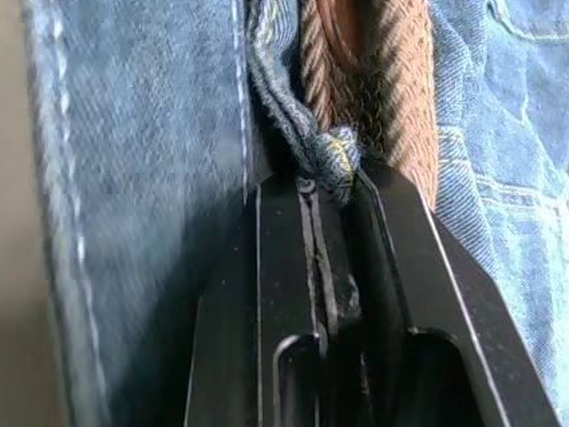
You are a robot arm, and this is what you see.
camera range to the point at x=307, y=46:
95 millimeters
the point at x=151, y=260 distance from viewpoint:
73 millimeters
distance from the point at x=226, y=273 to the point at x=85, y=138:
26 millimeters
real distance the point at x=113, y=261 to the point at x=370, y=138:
50 millimeters
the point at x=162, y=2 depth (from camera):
80 millimeters
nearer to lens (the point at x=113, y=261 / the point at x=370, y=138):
the point at x=113, y=261
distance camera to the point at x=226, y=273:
65 millimeters
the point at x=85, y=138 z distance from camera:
69 millimeters
